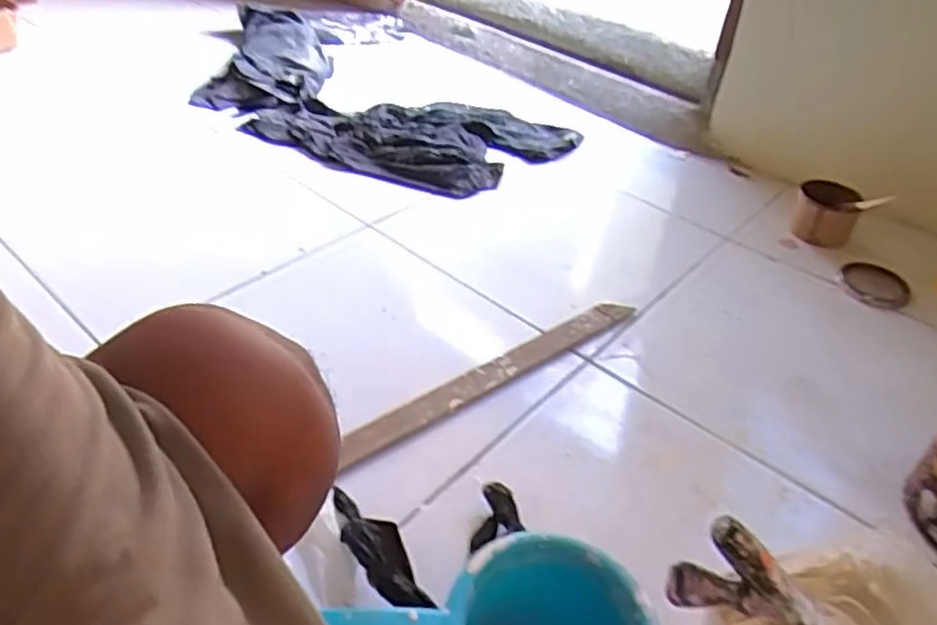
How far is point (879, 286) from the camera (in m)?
1.034
